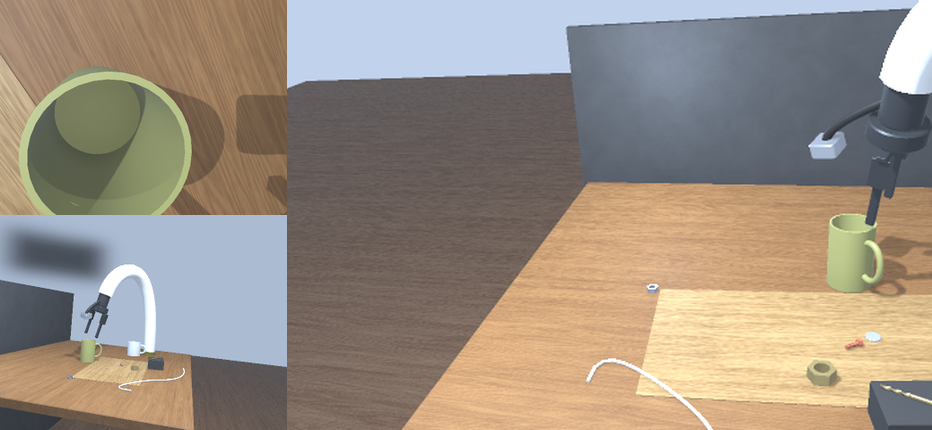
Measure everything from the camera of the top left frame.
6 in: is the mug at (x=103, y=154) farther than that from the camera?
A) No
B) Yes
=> B) Yes
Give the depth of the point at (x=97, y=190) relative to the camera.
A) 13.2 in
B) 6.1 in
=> B) 6.1 in
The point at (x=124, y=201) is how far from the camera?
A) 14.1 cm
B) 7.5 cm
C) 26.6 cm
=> A) 14.1 cm
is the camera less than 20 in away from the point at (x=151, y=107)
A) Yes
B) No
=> A) Yes
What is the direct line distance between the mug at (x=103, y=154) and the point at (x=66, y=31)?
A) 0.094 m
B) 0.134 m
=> A) 0.094 m
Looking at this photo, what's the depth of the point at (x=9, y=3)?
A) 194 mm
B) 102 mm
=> A) 194 mm
